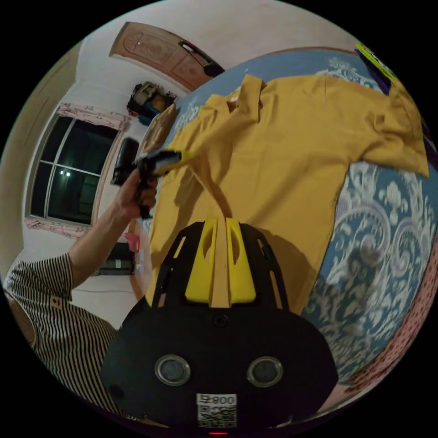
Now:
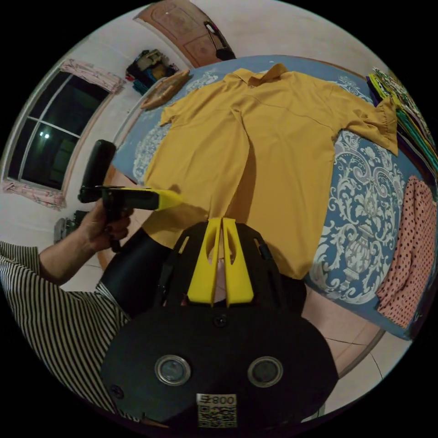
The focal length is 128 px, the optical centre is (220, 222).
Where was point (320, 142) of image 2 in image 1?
[307, 207]
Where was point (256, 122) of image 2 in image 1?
[227, 181]
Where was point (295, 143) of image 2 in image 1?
[270, 214]
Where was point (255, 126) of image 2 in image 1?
[225, 188]
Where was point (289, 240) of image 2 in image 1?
hidden
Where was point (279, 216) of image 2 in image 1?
hidden
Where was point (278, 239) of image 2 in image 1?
hidden
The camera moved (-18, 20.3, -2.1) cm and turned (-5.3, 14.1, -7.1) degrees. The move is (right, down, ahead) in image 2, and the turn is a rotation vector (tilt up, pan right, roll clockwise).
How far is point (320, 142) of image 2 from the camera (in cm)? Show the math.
Same point in image 1: (307, 207)
Lens distortion: too large to triangulate
Depth ~ 26.6 cm
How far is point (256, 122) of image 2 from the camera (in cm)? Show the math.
Same point in image 1: (227, 181)
Lens distortion: too large to triangulate
Depth ~ 36.8 cm
